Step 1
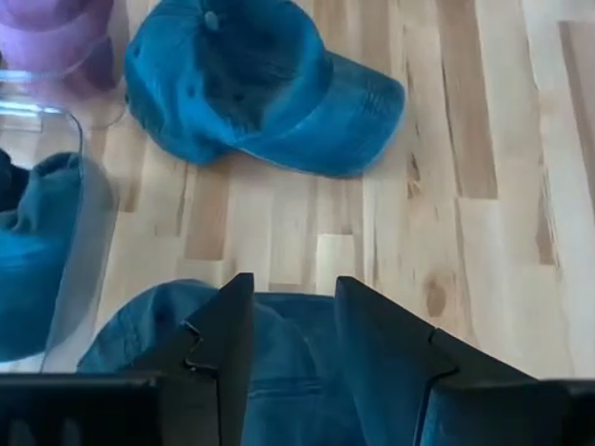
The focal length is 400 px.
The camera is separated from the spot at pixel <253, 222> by 39.4 centimeters.
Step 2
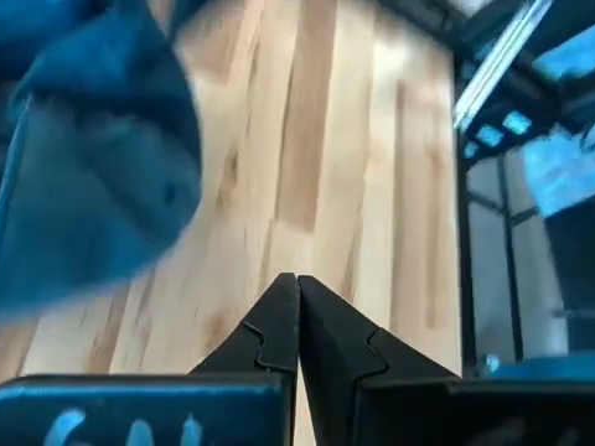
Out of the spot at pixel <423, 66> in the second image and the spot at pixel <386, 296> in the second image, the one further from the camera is the spot at pixel <423, 66> in the second image.
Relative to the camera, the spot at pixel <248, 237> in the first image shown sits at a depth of 38.9 centimeters.
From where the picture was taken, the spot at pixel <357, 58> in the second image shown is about 43.4 centimeters away.
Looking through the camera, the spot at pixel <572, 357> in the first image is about 37.0 centimeters away.
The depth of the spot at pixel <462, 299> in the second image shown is 42.1 centimeters.
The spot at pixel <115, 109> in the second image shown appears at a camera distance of 23.9 centimeters.
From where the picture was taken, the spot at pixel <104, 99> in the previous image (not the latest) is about 42.7 centimeters away.
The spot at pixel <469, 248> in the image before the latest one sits 39.6 centimeters from the camera.
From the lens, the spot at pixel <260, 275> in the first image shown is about 37.8 centimeters away.
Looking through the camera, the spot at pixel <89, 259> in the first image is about 34.6 centimeters away.
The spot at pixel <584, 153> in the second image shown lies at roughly 222.1 centimeters from the camera.
